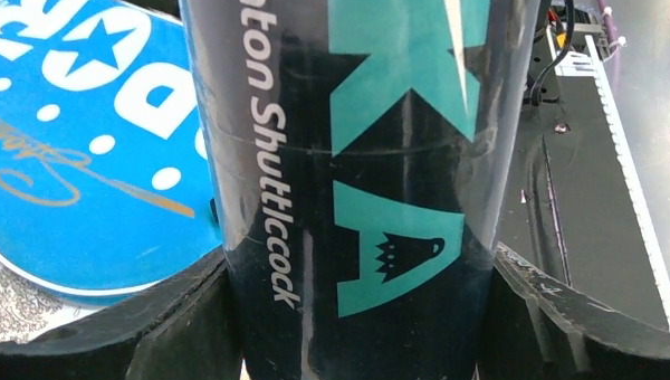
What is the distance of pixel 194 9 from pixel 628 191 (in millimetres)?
364

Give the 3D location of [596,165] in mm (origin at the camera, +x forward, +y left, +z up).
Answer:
(358, -205, 19)

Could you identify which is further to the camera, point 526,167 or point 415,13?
point 526,167

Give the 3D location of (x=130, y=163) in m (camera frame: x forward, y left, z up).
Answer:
(0.377, 0.155, 0.020)

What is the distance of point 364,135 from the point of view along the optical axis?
2.77 inches

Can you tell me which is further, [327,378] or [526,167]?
[526,167]

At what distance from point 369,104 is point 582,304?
0.192 ft

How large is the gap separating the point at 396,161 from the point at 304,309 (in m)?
0.04

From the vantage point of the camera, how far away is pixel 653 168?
13.94 inches

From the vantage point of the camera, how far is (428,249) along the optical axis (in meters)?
0.08

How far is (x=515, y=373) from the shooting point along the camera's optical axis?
95mm

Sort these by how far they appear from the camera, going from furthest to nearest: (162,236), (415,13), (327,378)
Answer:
(162,236), (327,378), (415,13)

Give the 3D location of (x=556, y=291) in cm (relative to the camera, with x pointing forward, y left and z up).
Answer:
(9.6, -4.6, -2.1)

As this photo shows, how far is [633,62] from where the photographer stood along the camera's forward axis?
42.3 centimetres

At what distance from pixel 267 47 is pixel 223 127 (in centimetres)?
1.7

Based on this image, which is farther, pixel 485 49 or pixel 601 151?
pixel 601 151

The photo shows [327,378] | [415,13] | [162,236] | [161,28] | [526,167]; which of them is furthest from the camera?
[161,28]

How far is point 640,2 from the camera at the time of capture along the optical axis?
18.58 inches

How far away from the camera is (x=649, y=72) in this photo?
415mm

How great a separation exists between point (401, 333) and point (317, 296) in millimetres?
18

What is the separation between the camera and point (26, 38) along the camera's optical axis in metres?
0.48

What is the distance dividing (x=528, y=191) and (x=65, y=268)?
32.3 centimetres

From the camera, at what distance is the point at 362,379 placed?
0.10m
